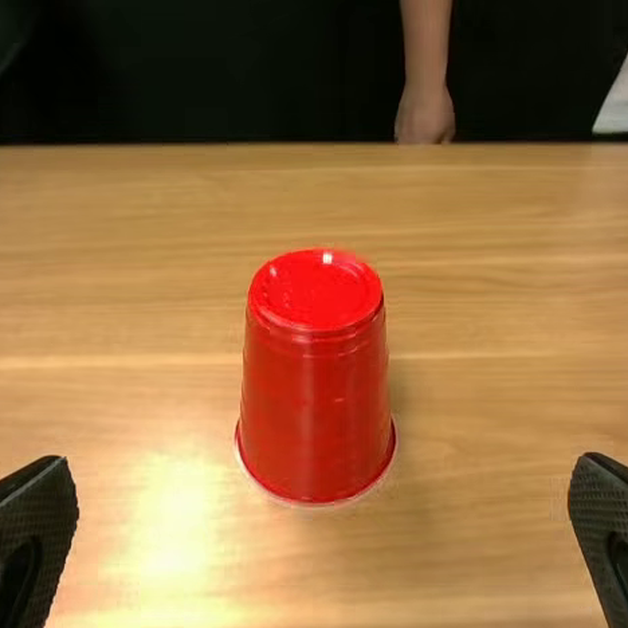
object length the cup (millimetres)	133
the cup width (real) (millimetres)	71
